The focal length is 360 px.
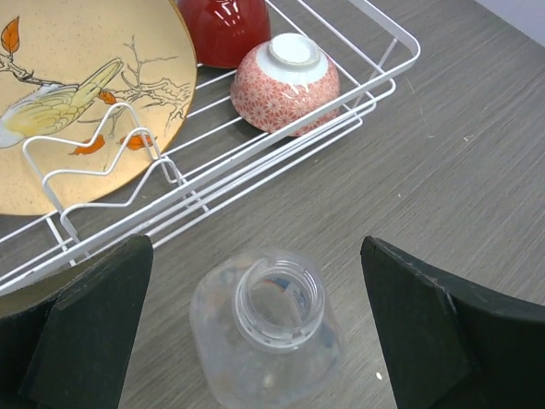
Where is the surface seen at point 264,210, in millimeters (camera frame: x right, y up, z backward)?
(-7, -5, -342)

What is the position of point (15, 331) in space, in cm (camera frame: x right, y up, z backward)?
(-4.9, -2.4, -6.7)

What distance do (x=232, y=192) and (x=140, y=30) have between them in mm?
156

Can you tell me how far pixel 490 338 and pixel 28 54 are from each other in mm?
270

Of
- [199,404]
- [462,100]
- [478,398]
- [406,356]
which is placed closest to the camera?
[478,398]

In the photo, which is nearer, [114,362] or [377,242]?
[114,362]

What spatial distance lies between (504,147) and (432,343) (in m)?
0.414

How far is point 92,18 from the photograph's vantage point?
22.6cm

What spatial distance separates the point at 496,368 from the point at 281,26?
0.486m

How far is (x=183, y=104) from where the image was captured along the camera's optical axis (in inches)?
12.25

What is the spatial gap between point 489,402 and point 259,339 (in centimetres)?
6.4

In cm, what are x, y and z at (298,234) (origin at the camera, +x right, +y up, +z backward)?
(2.4, -2.8, -33.5)

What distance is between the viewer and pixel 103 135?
29.1 cm

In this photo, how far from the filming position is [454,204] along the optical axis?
1.225 feet

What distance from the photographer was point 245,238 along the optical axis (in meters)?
0.326

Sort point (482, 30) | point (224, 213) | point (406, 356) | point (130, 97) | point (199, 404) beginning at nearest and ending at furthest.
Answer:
point (406, 356), point (199, 404), point (130, 97), point (224, 213), point (482, 30)

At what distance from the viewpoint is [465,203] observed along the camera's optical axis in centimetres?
37.5

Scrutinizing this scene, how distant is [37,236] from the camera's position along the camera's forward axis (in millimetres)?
292

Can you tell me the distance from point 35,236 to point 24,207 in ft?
0.110

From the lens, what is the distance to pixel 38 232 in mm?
293

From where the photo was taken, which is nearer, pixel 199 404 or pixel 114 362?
pixel 114 362

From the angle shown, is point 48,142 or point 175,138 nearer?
point 48,142

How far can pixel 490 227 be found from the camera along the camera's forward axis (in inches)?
14.39
